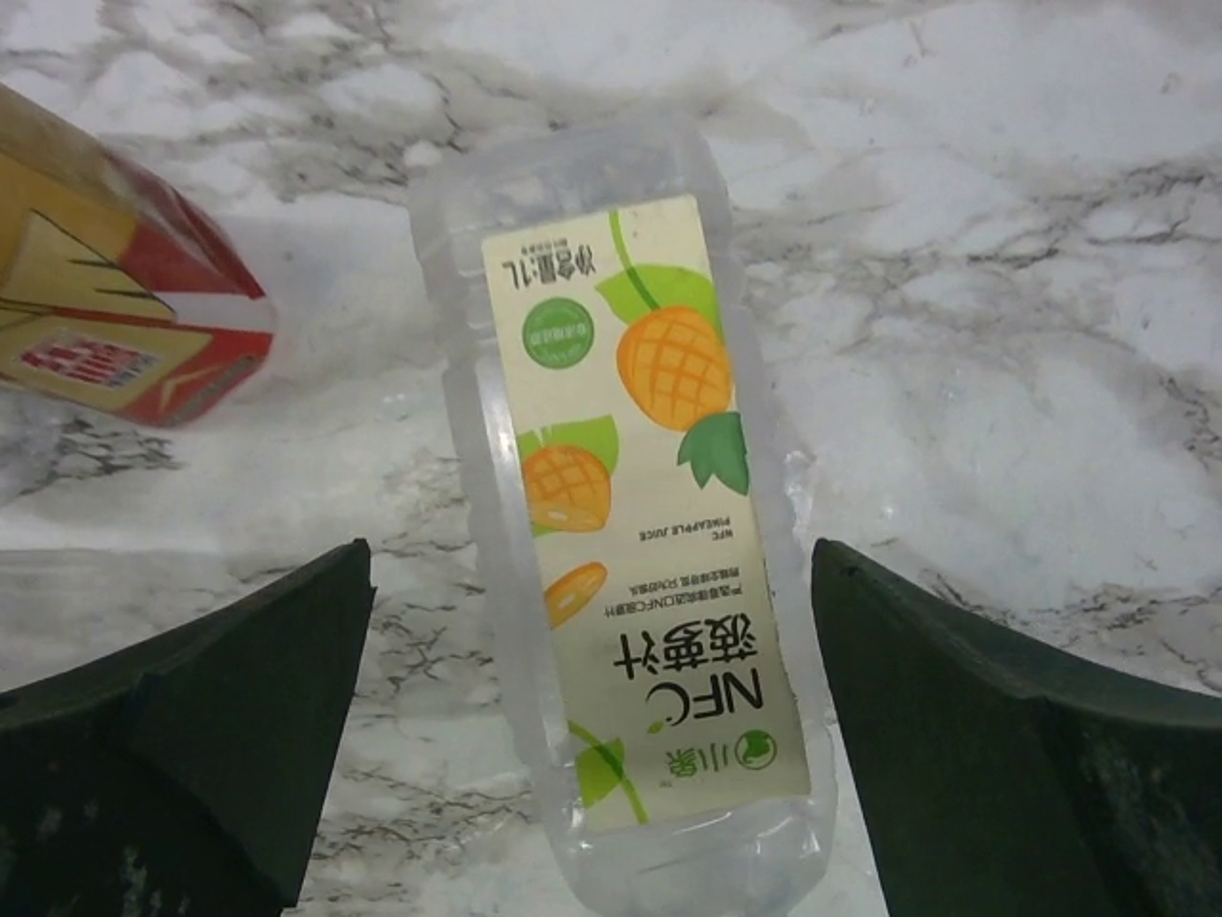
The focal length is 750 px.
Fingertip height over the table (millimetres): 102
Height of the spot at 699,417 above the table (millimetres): 91
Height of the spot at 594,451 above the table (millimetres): 90
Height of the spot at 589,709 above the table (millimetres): 84
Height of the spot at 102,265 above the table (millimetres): 84
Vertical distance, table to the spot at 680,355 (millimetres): 91
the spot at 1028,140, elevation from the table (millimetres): 0
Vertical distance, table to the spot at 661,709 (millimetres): 85
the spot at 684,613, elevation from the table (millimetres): 89
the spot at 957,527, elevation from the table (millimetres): 0
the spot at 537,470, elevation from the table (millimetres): 88
